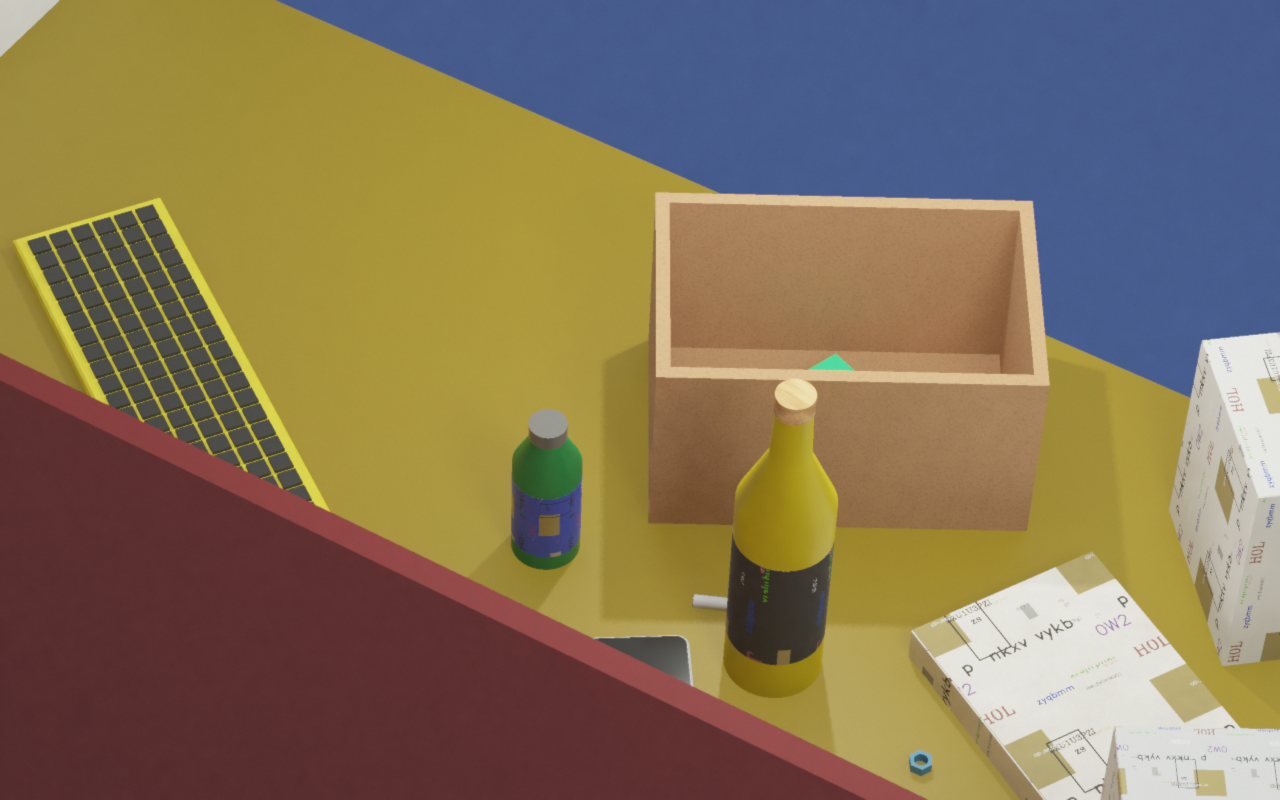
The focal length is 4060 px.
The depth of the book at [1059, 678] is 308cm.
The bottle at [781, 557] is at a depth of 298cm.
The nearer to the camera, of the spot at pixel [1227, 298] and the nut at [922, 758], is the nut at [922, 758].
